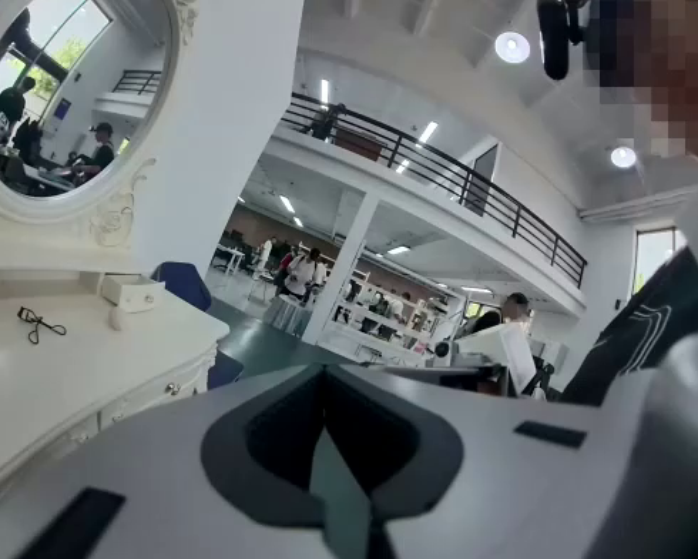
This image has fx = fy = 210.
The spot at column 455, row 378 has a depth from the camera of 0.17 meters.
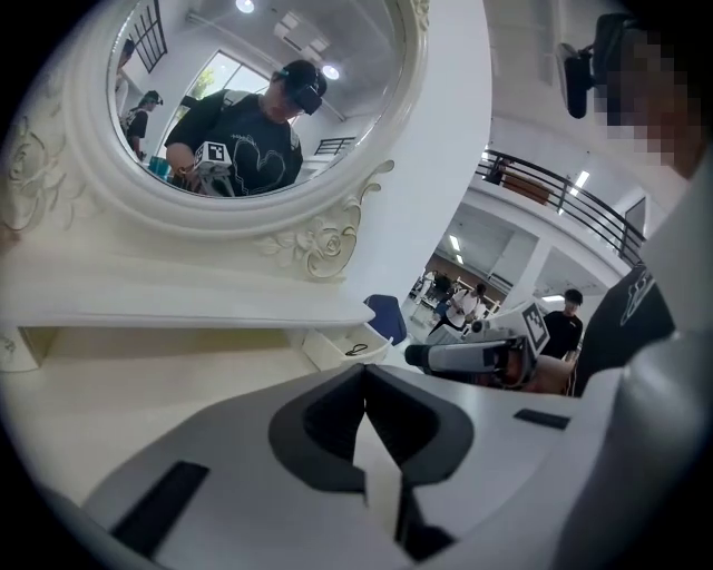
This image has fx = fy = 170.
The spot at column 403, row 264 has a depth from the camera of 0.75 meters.
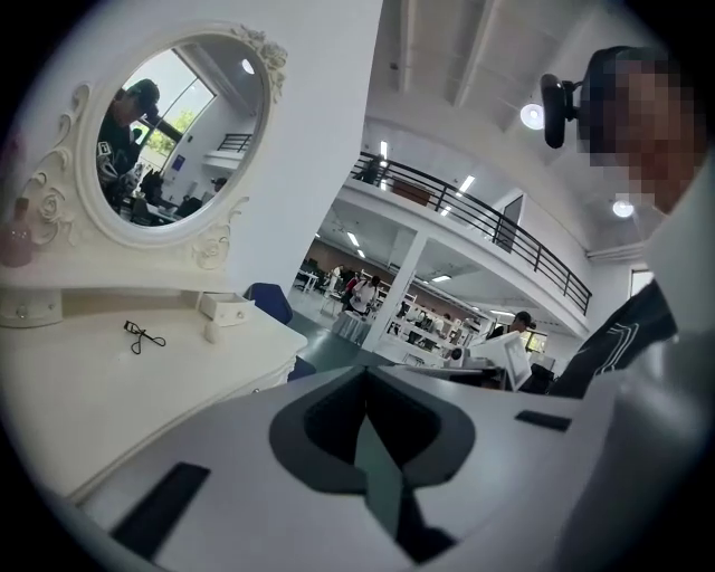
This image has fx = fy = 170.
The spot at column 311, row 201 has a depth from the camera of 1.00 meters.
